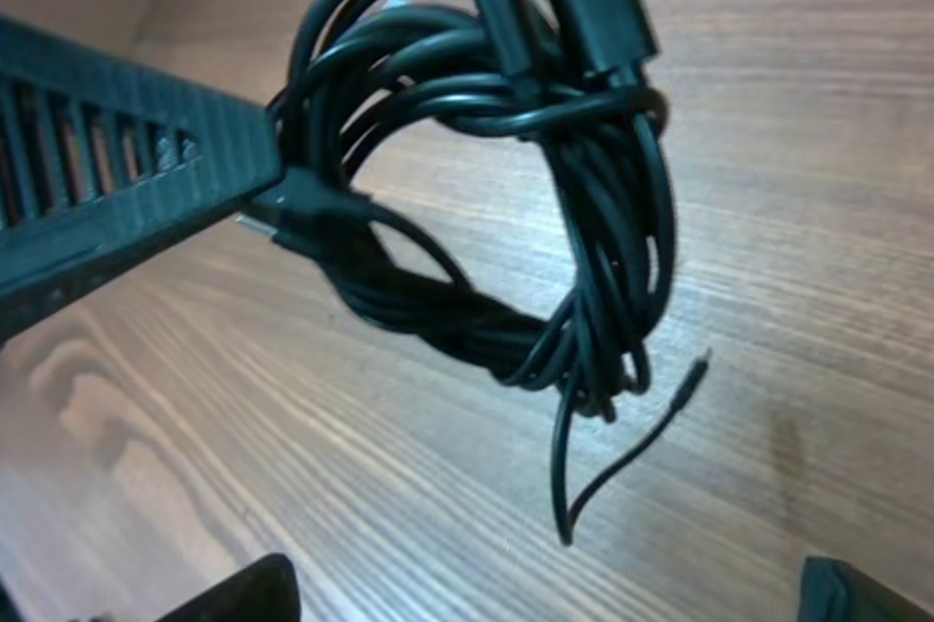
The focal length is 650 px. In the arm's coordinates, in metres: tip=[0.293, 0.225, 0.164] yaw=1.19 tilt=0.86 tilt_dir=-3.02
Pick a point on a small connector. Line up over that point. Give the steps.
Small connector: at (607, 28)
Going straight down, the gripper lands at: (786, 567)
Offset right in the picture ≈ 0.014 m, ignoring height (the point only appears left of the landing spot because of the viewpoint)
Offset up in the picture ≈ 0.088 m
Picture right, in the arm's axes = (cos(yaw), sin(yaw)) = (cos(1.19), sin(1.19)) = (0.372, 0.928)
Picture up, in the arm's axes = (-sin(yaw), cos(yaw)) = (-0.928, 0.372)
Move = offset right × picture right + offset up × picture up = 0.014 × (0.372, 0.928) + 0.088 × (-0.928, 0.372) = (-0.076, 0.046) m
Goal = tip + move = (0.293, 0.225) + (-0.076, 0.046) = (0.217, 0.271) m
Distance to move = √((-0.076)² + 0.046²) = 0.089 m
Lined up before moving (within 0.02 m)? 0.089 ≥ 0.02, so no
